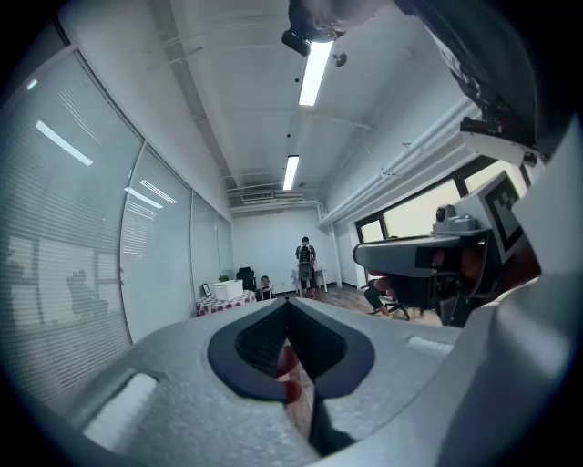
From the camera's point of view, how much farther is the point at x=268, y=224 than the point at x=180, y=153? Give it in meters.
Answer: 2.91
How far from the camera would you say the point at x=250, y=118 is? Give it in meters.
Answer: 1.96
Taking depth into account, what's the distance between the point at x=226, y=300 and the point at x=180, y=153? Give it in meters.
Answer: 2.14
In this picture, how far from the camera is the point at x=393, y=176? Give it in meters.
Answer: 1.63
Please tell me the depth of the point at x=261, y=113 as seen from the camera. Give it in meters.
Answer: 1.84
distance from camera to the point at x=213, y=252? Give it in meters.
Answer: 2.56
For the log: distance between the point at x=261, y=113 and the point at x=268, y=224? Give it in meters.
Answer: 3.11
